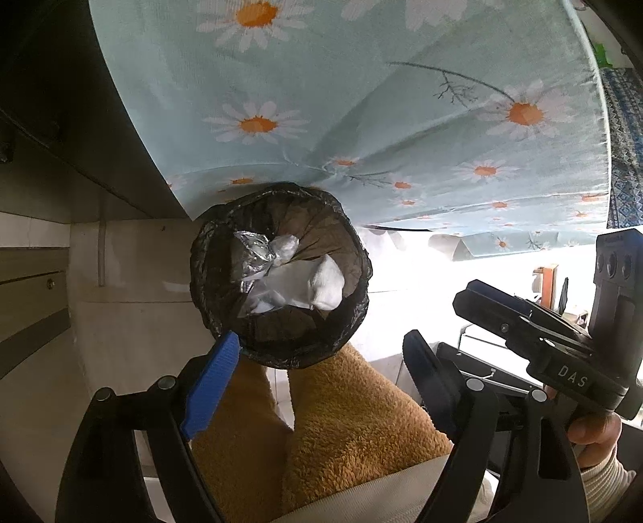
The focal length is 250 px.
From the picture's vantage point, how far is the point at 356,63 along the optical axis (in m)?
0.075

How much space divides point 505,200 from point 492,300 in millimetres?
164

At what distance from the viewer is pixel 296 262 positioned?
0.416 meters

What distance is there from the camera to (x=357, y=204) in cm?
37.4

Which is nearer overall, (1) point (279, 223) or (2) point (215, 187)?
(2) point (215, 187)

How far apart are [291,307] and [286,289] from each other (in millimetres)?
46

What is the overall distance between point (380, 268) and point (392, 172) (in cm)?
87.1

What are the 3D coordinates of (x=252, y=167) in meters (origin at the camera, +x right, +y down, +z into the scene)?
(-0.068, -0.097, 0.218)

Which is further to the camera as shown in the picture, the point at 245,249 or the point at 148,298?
the point at 148,298

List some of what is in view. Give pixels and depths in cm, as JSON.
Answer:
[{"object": "white cloth", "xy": [328, 281], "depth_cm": 36.9}, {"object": "light-blue daisy tablecloth", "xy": [361, 100], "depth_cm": 10.6}, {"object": "black bag", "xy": [354, 305], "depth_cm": 37.6}]

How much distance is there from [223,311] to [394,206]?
29.2cm

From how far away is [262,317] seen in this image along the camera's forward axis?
0.395m

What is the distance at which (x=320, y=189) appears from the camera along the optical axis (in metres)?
0.319

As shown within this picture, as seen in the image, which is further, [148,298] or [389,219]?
[148,298]

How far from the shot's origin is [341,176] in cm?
25.5

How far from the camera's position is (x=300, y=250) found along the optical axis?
427 mm

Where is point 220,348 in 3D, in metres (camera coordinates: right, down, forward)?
(-0.043, 0.034, 0.095)

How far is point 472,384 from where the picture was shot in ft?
0.224
